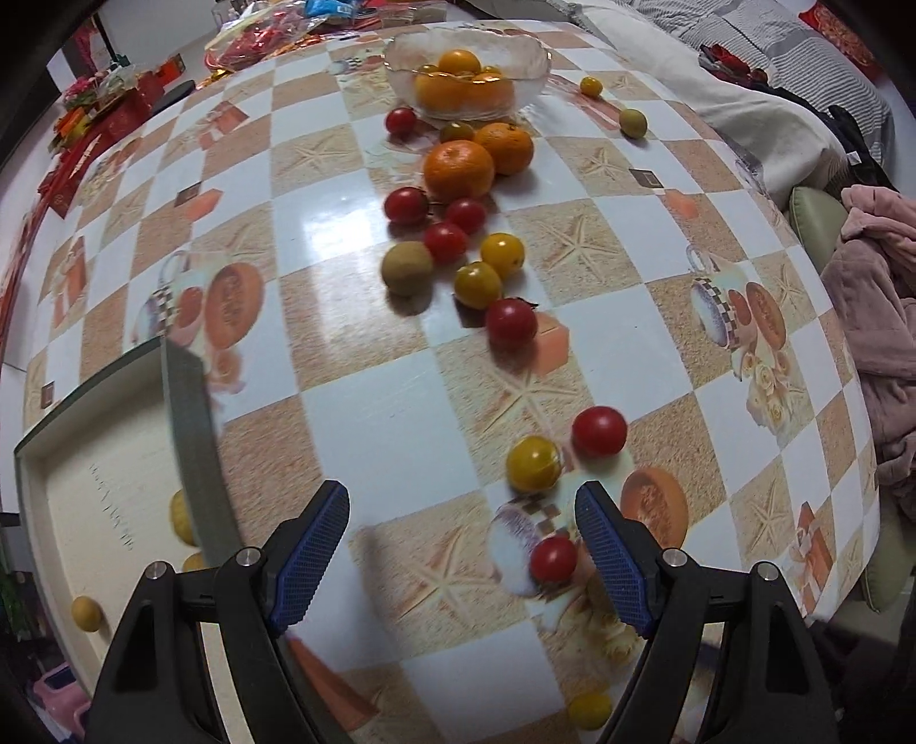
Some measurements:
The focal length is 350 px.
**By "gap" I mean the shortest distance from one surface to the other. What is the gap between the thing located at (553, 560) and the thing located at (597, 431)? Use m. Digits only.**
0.035

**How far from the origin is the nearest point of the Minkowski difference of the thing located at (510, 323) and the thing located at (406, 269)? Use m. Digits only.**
0.029

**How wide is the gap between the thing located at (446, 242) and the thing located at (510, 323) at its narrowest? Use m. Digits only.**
0.031

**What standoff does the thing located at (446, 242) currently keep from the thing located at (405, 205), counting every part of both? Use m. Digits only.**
0.013

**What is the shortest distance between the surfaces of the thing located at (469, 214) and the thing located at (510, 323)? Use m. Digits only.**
0.046

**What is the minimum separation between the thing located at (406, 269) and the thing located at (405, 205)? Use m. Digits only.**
0.022

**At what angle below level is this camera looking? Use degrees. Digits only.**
73

